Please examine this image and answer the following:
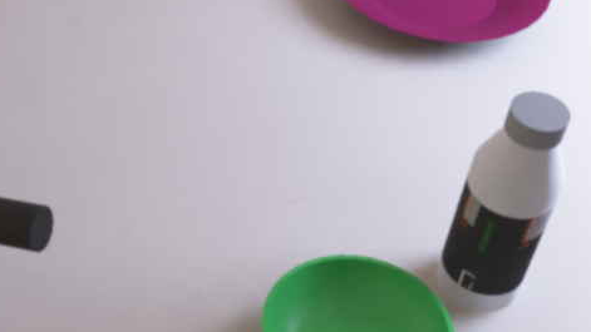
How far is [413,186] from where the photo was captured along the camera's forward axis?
28.20 inches

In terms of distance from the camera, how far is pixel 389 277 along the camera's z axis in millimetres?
634

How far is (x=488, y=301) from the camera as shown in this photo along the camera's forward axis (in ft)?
2.109

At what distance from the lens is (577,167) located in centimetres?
74.7

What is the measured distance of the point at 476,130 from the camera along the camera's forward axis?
0.761m

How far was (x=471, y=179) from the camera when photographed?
0.604 meters

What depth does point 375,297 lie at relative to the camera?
2.085ft
